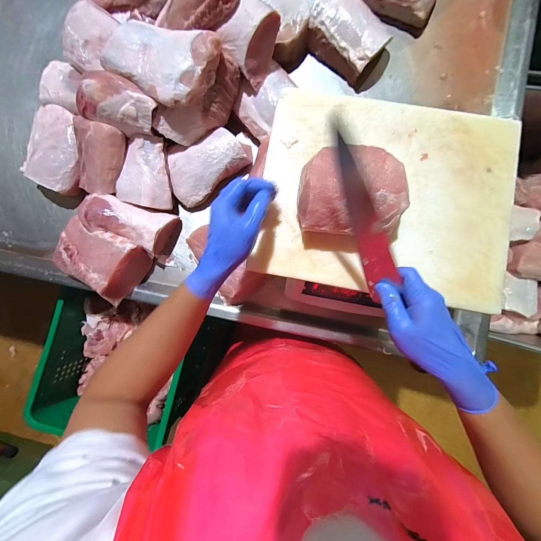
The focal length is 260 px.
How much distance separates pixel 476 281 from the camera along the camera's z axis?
0.383 meters

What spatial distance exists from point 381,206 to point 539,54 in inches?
38.62

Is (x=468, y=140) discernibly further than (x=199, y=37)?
No

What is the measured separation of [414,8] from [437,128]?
1.198 ft

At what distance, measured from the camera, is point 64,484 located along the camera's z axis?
199 millimetres

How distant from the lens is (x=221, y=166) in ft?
1.768

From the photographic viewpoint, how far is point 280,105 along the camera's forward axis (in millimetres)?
414

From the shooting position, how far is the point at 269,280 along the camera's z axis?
57.1 cm

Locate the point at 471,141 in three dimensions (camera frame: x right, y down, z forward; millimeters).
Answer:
(306, -197, 400)

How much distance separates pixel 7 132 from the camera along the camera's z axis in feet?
1.974

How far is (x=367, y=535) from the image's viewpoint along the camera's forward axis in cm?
14.5

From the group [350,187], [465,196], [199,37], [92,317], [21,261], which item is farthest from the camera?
[92,317]

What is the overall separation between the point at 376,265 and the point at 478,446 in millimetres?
244

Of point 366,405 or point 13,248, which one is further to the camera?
point 13,248

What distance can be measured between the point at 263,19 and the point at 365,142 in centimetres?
29.2

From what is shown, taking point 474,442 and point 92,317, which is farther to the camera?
point 92,317

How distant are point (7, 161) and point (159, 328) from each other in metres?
0.622

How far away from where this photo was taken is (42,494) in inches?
7.53

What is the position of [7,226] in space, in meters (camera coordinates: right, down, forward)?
(-0.597, -0.100, 0.597)

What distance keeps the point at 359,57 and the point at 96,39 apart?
0.511 m

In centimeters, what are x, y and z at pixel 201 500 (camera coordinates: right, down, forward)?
(-4.2, 14.1, 16.0)

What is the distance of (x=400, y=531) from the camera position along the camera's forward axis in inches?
6.16

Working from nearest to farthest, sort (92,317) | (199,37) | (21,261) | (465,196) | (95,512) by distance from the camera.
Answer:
1. (95,512)
2. (465,196)
3. (199,37)
4. (21,261)
5. (92,317)
